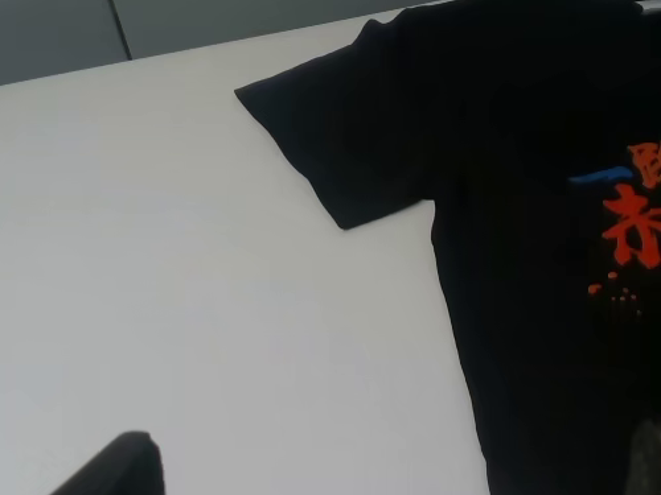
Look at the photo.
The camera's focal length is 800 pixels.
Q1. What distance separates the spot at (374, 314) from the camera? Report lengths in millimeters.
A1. The camera sees the spot at (374, 314) at a depth of 487 millimeters.

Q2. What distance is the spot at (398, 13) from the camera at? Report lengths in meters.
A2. Measured from the camera, the spot at (398, 13) is 0.706 meters away.

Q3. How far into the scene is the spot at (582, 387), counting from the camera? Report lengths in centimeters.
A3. The camera sees the spot at (582, 387) at a depth of 43.0 centimeters.

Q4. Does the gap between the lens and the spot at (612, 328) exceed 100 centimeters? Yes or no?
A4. no

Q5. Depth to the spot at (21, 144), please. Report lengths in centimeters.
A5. The distance between the lens and the spot at (21, 144) is 61.8 centimeters.

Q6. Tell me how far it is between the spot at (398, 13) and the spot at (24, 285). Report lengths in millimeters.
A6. The real-world distance between the spot at (398, 13) and the spot at (24, 285) is approximately 389 millimeters.

